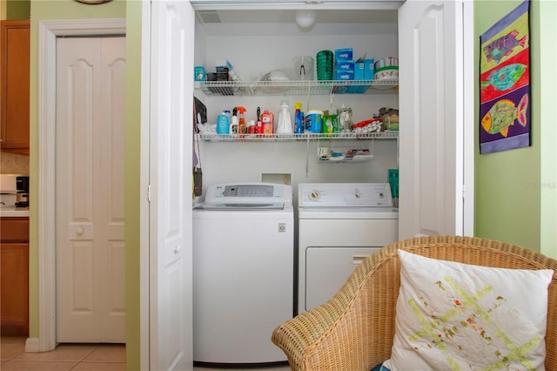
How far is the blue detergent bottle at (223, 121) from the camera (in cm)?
208.2
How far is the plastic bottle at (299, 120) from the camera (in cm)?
217.6
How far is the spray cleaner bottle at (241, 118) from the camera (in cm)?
219.3
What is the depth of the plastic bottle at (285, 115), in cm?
217.0
